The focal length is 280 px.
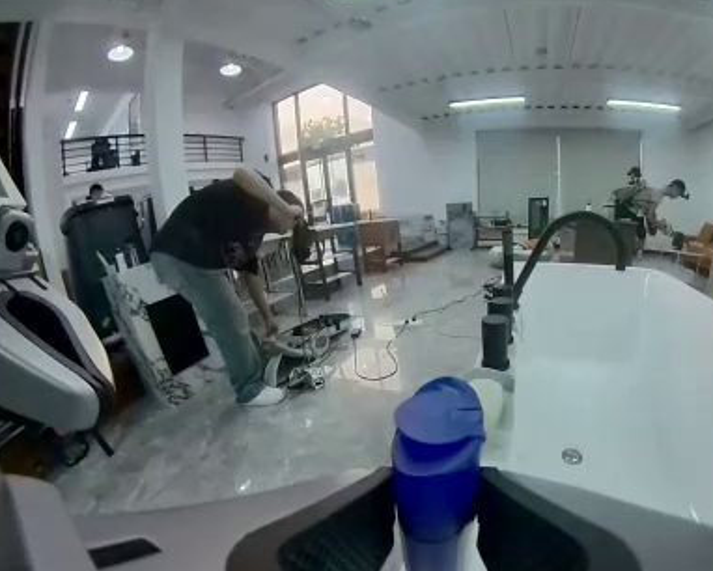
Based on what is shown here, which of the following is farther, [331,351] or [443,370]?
[331,351]

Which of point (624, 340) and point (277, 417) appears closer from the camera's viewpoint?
point (624, 340)

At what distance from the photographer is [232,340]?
4.823 ft

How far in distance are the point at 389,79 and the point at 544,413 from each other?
476.8 centimetres

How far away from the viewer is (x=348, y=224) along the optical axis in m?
3.58

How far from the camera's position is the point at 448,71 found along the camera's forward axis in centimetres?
356.5

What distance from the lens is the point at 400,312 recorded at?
2.50m

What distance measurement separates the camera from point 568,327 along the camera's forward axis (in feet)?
3.33

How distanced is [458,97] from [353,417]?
5.35 meters

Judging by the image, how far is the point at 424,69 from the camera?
358.8cm

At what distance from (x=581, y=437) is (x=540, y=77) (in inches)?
193.10

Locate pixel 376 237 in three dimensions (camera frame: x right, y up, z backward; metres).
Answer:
(0.281, 0.724, -4.335)

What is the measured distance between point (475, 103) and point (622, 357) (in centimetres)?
455.6

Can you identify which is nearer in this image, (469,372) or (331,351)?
(469,372)

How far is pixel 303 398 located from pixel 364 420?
44.3cm

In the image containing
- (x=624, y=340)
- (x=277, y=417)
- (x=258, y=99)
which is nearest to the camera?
(x=624, y=340)

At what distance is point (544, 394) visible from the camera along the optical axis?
0.88 metres

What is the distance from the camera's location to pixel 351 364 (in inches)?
68.39

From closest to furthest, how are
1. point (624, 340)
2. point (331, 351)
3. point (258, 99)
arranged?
point (624, 340) < point (331, 351) < point (258, 99)

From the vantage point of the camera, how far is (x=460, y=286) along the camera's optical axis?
9.883 feet

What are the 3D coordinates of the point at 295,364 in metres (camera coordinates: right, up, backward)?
(-0.396, -0.488, -1.782)

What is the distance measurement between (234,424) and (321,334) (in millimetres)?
797

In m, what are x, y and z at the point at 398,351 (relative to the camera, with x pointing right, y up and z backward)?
(0.260, -0.426, -1.771)
